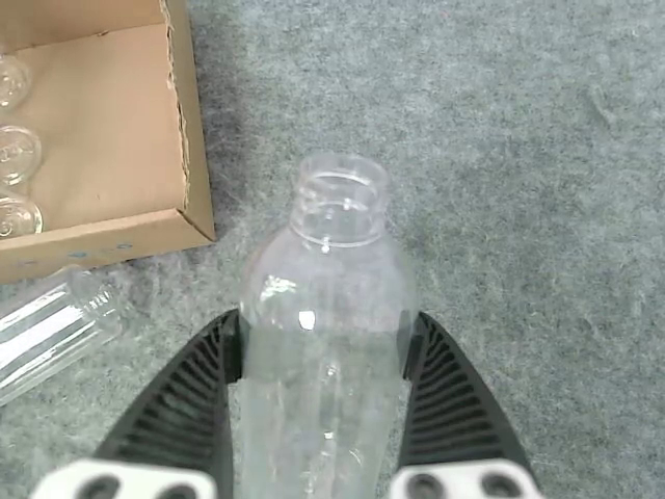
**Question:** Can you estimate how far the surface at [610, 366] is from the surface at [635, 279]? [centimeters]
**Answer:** 4.5

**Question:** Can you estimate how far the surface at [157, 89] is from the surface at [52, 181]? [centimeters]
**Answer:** 7.8

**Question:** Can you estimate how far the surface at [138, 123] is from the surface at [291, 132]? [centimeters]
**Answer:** 8.8

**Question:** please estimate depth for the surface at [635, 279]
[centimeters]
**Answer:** 23.1

